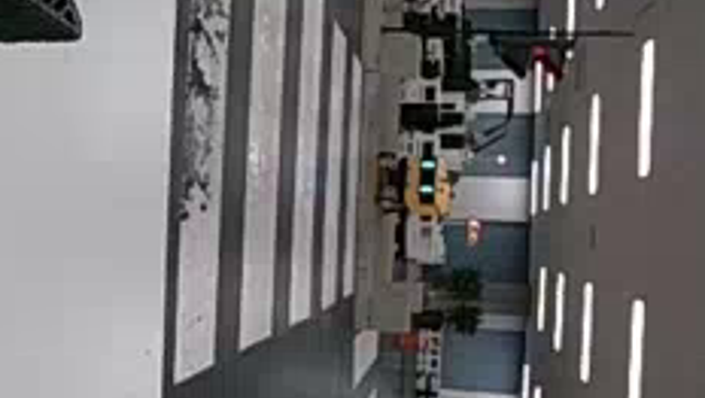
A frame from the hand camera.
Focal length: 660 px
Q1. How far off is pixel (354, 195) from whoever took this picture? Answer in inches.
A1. 244.6

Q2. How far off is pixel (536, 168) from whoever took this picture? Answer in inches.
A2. 505.6

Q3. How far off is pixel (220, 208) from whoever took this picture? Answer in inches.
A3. 111.9

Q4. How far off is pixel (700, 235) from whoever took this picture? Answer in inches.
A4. 186.6

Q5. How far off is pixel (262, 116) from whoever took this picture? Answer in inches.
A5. 133.9

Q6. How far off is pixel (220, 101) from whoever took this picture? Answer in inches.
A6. 110.6

